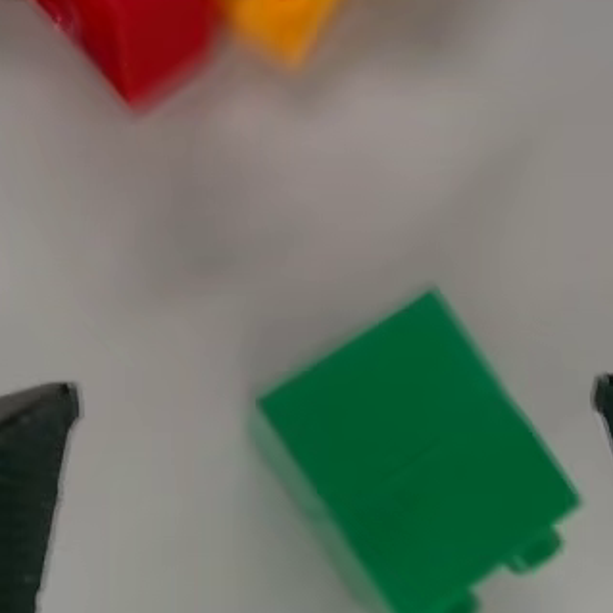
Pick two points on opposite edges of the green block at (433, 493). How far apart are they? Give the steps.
Actual size ≈ 4.0 cm
Edge pixels: (336, 347), (487, 574)
Size in the image = √((487 - 336)² + (574 - 347)²) = 273 px
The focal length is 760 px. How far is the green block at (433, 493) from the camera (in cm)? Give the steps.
Distance = focal length · actual size / size in the image = 760 · 4.0 / 273 = 11.1 cm
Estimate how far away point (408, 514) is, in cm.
11.2
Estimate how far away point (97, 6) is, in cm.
12.8
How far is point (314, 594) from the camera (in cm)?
13.5
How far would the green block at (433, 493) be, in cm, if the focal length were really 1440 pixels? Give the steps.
Distance = focal length · actual size / size in the image = 1440 · 4.0 / 273 = 21.1 cm
